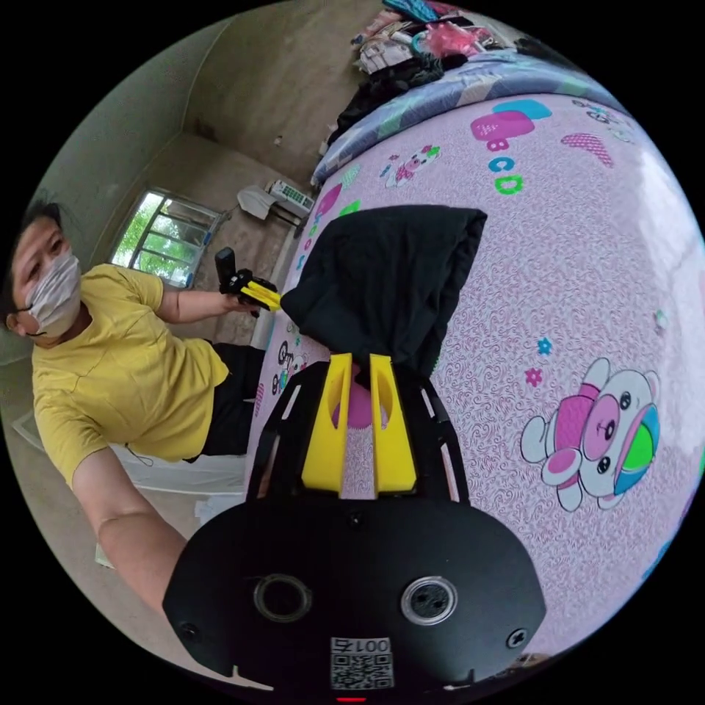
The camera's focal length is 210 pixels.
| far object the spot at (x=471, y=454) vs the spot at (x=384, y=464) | the spot at (x=471, y=454) |
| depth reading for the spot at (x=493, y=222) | 20.3 cm |
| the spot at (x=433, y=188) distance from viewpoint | 28.7 cm |
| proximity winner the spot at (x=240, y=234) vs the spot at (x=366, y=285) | the spot at (x=366, y=285) |
